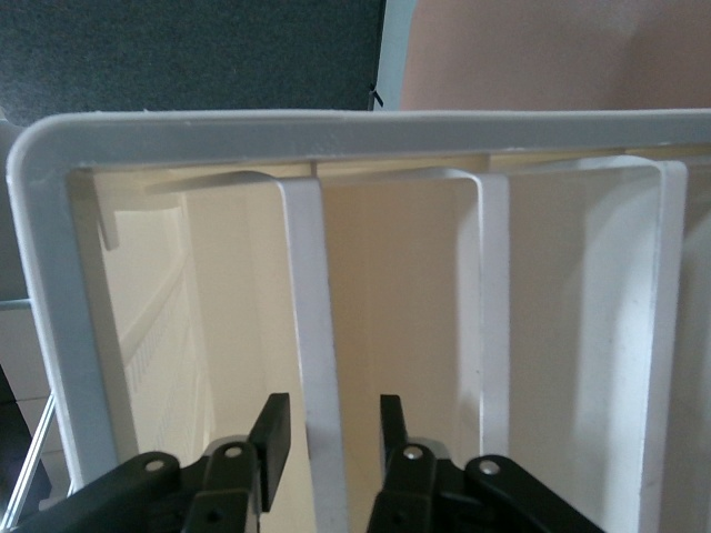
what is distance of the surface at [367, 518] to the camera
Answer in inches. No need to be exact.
8
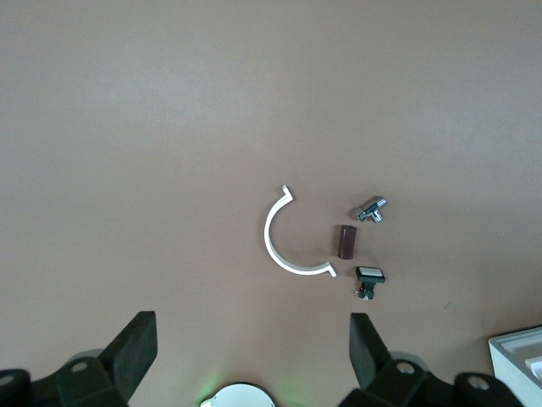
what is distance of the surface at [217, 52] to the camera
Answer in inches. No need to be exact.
23
